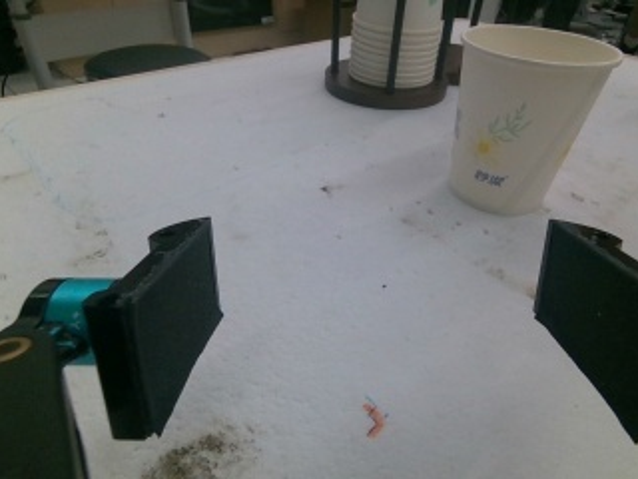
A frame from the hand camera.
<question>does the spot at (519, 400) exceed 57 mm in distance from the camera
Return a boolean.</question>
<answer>true</answer>
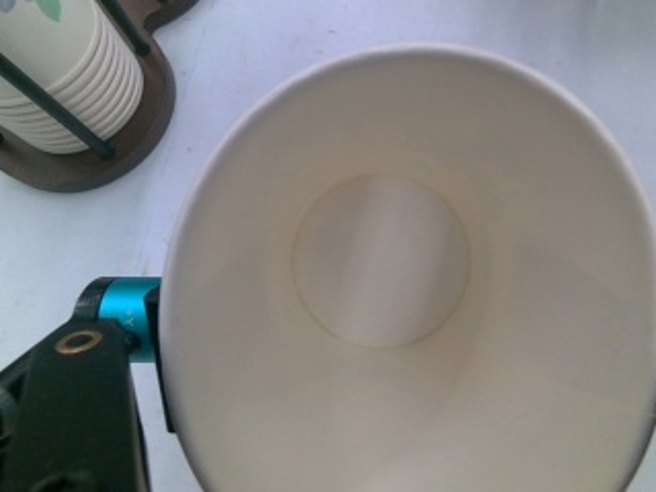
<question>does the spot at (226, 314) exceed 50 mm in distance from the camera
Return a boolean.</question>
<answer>true</answer>
